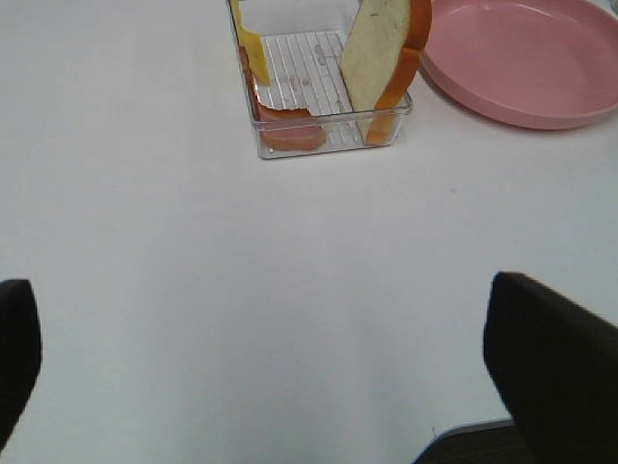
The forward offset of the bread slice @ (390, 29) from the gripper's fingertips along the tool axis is 35 cm.
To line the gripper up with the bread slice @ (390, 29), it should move 11 cm right and 2 cm up.
